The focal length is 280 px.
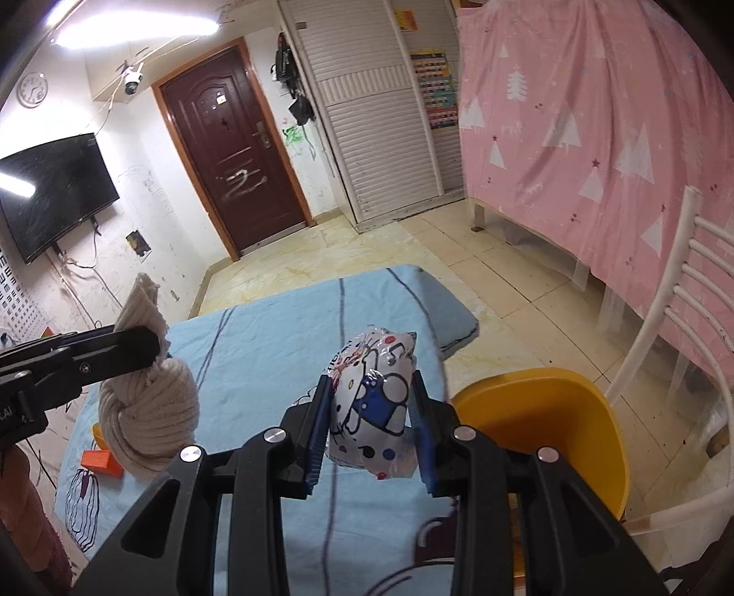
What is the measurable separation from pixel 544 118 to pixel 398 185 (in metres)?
1.315

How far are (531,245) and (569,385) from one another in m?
1.436

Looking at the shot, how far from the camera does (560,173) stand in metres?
0.896

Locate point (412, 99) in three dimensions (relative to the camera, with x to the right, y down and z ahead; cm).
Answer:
(31.8, -156.6, 161.3)

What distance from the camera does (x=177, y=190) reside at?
6.413 feet

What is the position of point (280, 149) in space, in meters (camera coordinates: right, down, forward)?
(-0.778, -1.437, 2.090)

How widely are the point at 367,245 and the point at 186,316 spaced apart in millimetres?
1483

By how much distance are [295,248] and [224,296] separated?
733 mm

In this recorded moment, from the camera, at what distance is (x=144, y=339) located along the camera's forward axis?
93mm

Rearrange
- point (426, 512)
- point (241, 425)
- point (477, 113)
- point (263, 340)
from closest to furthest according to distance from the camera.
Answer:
point (426, 512) < point (241, 425) < point (263, 340) < point (477, 113)

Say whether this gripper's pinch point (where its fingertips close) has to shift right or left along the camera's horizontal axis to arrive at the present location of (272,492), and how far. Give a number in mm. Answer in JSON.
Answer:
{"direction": "left", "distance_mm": 25}

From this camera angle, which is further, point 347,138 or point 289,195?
point 289,195

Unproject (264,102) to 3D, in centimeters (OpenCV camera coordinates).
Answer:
(-89.2, -178.3, 177.7)

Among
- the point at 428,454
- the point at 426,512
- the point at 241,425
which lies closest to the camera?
the point at 428,454

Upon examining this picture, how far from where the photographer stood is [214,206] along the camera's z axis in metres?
2.210

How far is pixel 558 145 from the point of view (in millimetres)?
836

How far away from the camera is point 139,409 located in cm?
8.6

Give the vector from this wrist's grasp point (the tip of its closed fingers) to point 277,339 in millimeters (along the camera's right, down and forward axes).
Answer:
(-94, -8, 147)

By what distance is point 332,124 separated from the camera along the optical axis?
160.6 cm

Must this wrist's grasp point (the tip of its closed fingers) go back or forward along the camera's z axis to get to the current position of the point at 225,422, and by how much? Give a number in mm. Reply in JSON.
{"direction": "forward", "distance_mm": 83}

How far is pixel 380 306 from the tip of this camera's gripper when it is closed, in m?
0.146

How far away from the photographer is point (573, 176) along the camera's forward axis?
839 mm

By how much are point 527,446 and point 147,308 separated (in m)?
0.485

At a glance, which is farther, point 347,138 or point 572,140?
point 347,138

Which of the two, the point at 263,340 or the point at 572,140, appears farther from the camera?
the point at 572,140

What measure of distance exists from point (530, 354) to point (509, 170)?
912mm

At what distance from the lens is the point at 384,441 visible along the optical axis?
0.278ft
